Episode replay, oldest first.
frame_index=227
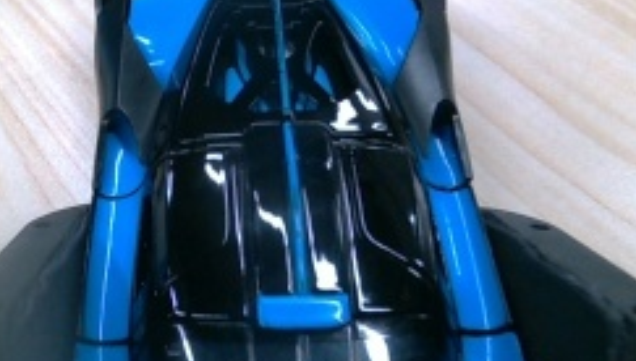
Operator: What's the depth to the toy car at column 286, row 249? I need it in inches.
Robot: 3 inches.
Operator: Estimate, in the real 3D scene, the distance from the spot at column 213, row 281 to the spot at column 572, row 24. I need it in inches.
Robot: 5 inches.
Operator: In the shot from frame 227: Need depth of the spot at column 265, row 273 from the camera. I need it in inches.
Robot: 3 inches.
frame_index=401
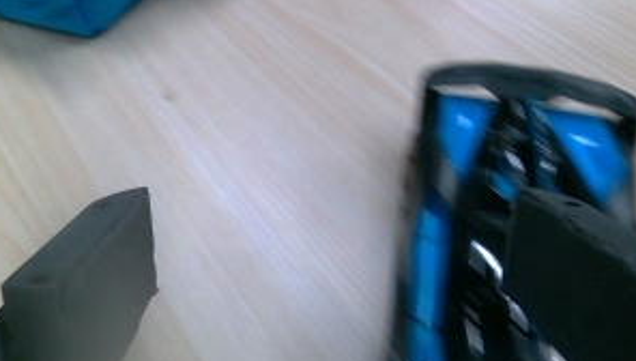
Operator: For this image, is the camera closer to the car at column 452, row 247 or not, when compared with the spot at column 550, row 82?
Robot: Yes.
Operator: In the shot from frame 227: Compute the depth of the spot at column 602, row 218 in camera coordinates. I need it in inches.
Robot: 5 inches.
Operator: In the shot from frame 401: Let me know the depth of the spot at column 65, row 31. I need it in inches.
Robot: 8 inches.
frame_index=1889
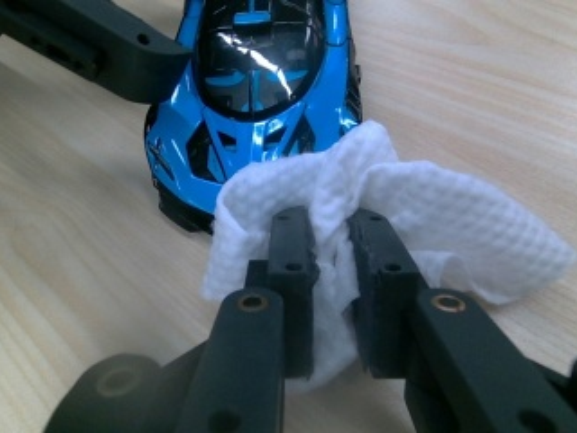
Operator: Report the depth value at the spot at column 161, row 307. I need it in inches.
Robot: 5 inches.
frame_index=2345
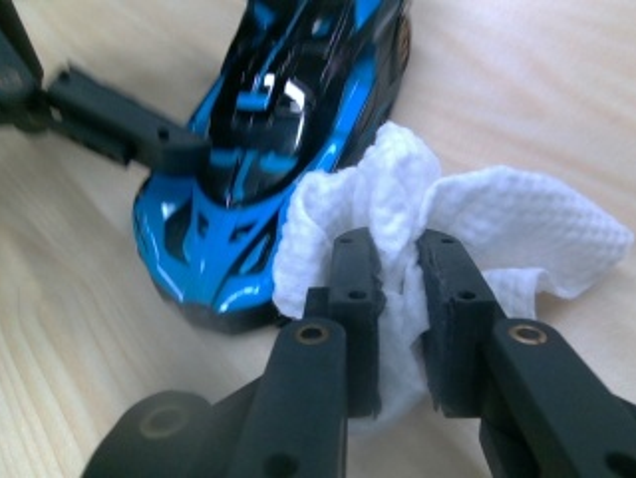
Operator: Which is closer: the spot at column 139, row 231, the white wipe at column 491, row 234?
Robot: The white wipe at column 491, row 234.
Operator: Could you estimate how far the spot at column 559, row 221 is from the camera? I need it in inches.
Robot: 3 inches.
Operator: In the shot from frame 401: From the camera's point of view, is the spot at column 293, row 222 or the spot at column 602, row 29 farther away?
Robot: The spot at column 602, row 29.
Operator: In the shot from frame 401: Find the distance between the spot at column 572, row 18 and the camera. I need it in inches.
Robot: 9 inches.
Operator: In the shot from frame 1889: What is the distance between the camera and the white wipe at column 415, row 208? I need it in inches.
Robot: 3 inches.
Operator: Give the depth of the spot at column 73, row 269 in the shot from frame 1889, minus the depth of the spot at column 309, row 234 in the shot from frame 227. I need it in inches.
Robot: 2 inches.
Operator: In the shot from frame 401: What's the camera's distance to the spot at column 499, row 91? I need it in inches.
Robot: 6 inches.
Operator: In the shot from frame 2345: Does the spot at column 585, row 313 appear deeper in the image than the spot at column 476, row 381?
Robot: Yes.
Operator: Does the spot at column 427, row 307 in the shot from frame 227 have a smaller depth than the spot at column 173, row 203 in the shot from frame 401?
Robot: Yes.
